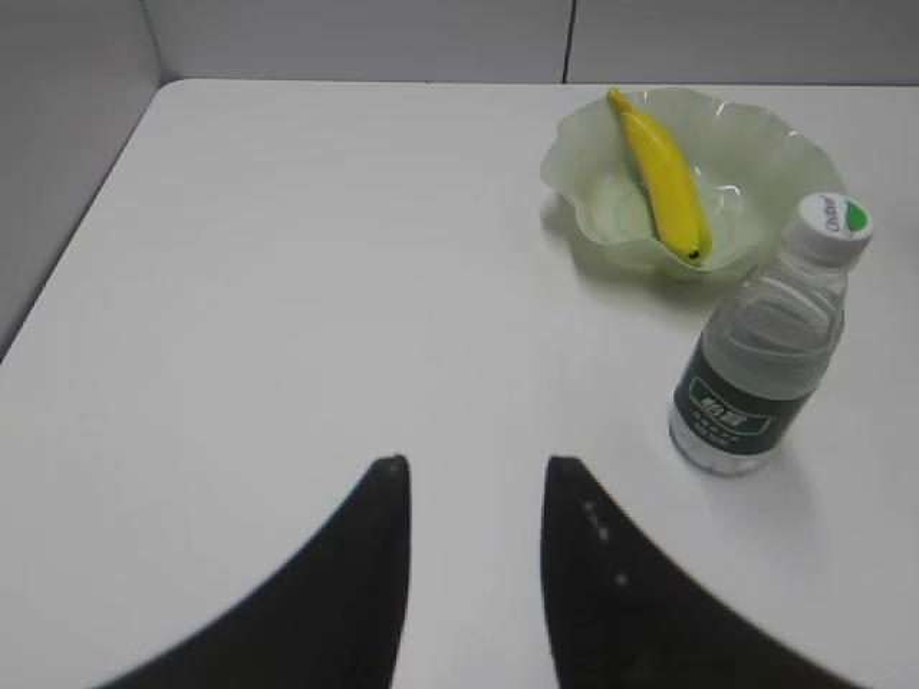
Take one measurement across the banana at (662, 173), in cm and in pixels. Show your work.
Actual span: about 3.5 cm
Edge pixels: (641, 181), (687, 165)
Span in the image = sqrt((687 - 641)^2 + (181 - 165)^2) = 49 px
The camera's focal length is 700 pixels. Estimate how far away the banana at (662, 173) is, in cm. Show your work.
Depth = focal length * actual span / span in the image = 700 * 3.5 / 49 = 50.0 cm
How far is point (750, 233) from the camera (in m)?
0.54
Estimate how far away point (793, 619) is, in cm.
34.8
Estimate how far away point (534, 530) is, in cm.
37.5
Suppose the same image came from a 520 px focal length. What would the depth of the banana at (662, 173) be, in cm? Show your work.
Depth = focal length * actual span / span in the image = 520 * 3.5 / 49 = 37.1 cm
